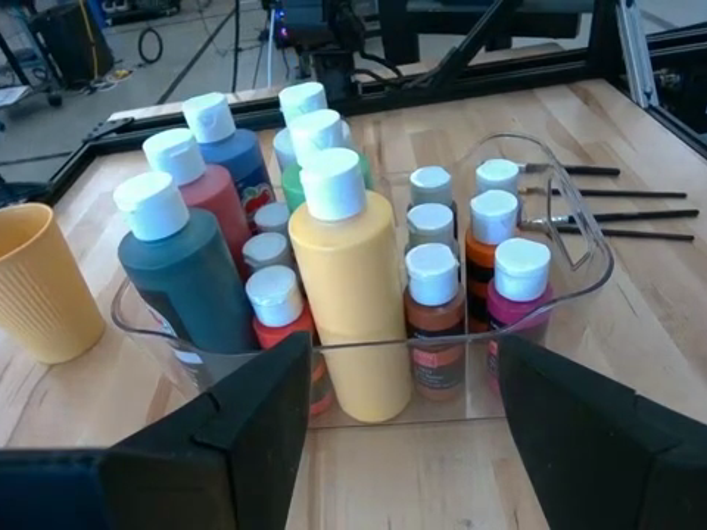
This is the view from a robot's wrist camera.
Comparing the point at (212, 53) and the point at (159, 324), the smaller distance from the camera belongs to the point at (159, 324).
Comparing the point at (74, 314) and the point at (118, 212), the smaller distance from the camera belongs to the point at (74, 314).
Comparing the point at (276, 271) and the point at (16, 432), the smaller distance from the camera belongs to the point at (276, 271).
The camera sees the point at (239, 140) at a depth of 30.7 centimeters.
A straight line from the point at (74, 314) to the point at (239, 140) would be 19.0 centimeters long.
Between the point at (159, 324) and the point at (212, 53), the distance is 430.4 centimeters.
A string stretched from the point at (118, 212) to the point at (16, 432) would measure 29.0 centimeters.
